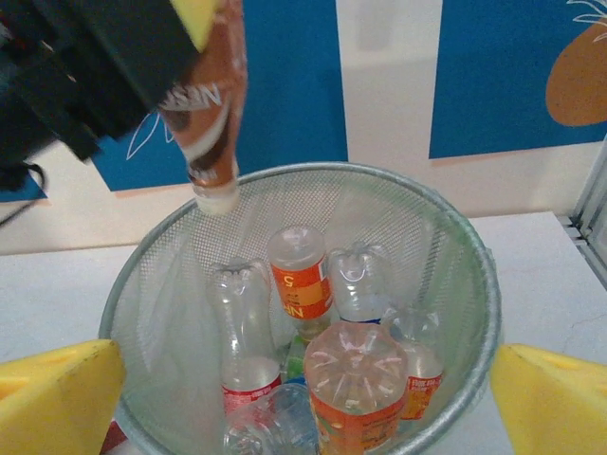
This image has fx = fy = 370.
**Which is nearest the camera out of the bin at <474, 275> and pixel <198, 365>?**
bin at <474, 275>

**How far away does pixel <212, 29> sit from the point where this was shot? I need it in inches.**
7.0

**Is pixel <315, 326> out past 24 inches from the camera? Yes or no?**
no

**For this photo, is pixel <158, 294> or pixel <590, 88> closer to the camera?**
pixel <158, 294>

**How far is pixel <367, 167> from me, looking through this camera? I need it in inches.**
12.8

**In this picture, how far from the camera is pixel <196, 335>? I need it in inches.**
13.2

